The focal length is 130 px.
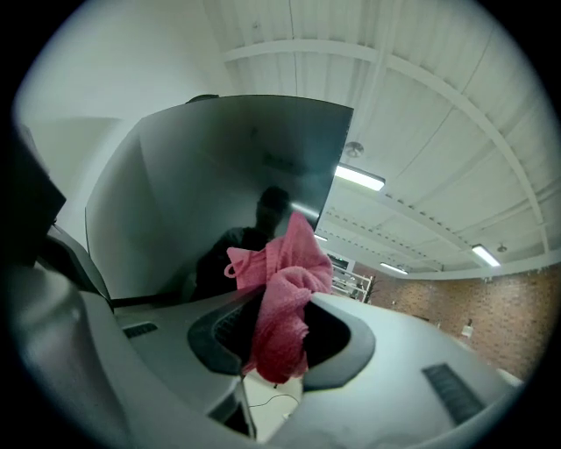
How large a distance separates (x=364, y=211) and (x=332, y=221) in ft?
3.44

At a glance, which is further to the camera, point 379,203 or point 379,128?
point 379,203

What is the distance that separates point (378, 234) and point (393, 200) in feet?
5.41

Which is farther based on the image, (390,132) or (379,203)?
(379,203)

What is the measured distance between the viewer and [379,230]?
2857 mm

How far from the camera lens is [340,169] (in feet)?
4.35

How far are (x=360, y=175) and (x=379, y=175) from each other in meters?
0.63

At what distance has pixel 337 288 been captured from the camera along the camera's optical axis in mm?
3785

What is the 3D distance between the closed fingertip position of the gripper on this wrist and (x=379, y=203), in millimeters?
2358

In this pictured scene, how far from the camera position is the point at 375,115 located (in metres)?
0.90

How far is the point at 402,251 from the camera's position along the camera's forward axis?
9.327 ft

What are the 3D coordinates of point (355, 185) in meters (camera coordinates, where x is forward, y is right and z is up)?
(1.952, 1.206, 0.616)

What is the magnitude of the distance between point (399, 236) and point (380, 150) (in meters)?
2.54

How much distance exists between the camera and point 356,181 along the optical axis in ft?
4.46

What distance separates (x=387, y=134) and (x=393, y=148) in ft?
0.63

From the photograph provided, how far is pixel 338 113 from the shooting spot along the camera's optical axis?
0.694 feet

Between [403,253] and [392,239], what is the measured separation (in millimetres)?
587

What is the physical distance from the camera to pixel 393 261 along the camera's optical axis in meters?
3.91

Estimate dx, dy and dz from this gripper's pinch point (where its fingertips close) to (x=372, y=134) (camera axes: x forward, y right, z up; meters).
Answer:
(1.004, 0.991, 1.015)

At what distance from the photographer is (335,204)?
2.85m

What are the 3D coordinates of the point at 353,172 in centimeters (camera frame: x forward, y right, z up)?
(126.6, 77.5, 54.6)

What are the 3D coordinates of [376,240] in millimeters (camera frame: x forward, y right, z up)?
(3083, 2540, -464)
